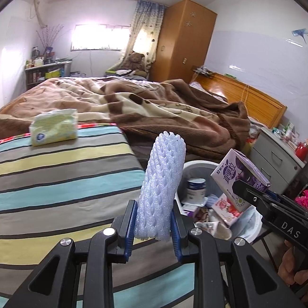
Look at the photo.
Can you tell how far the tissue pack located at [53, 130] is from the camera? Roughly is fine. around 0.31 m
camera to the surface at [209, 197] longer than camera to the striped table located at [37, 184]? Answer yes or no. yes
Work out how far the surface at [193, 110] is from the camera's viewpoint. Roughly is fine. around 0.91 m
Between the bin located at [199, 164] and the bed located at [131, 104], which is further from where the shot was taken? the bed
